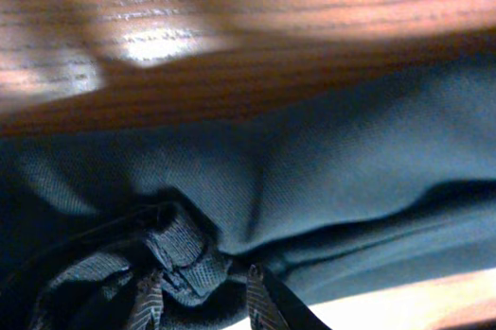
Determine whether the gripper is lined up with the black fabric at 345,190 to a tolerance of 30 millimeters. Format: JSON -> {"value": false}
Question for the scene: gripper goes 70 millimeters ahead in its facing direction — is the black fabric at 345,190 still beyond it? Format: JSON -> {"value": false}
